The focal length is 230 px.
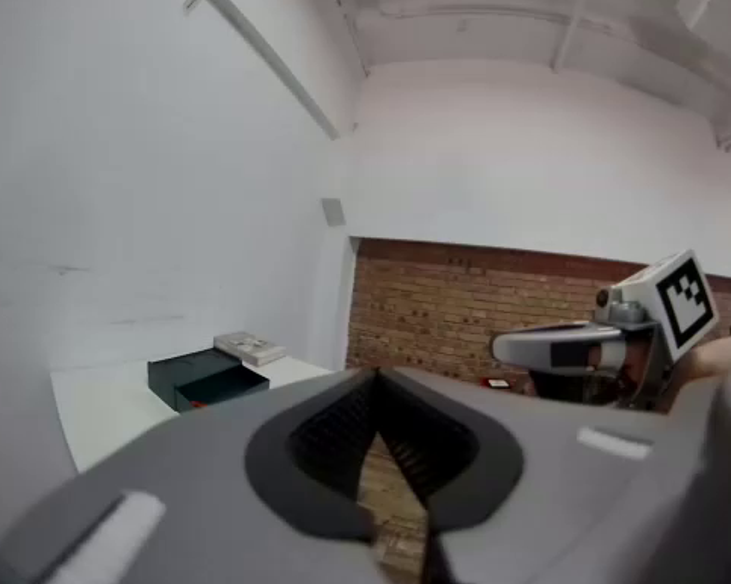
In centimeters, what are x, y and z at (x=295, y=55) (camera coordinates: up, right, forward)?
(123.7, -38.0, 79.7)

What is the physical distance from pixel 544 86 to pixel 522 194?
1.094 metres

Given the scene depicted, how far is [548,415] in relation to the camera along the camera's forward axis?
5.2 centimetres

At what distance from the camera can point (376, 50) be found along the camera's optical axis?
4.429ft

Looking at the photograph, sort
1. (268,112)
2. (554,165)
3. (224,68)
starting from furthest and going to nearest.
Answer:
(554,165), (268,112), (224,68)

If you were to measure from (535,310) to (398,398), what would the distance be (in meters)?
1.736

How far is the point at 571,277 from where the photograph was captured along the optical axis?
129.2 cm

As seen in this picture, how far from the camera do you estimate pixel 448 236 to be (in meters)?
1.388

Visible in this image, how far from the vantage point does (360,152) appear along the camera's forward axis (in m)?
1.546

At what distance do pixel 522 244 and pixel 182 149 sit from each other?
70.41 inches

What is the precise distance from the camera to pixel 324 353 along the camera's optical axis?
162.8cm

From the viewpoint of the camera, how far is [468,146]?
131.6cm

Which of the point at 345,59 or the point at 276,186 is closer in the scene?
the point at 276,186

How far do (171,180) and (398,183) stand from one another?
4.361 feet

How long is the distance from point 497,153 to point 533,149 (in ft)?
0.934

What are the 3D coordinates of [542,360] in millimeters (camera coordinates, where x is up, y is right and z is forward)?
(-57, 136, 150)

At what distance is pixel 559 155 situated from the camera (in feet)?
3.717

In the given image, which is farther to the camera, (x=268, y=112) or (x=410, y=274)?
(x=410, y=274)

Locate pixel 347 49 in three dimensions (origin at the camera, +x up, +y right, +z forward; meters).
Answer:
(1.882, -0.149, 1.189)

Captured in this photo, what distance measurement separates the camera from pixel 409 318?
166.7 cm

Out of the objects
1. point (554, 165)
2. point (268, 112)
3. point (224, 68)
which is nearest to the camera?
point (224, 68)

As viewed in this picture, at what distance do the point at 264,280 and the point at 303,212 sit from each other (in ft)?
1.640

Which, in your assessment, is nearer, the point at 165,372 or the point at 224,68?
the point at 165,372
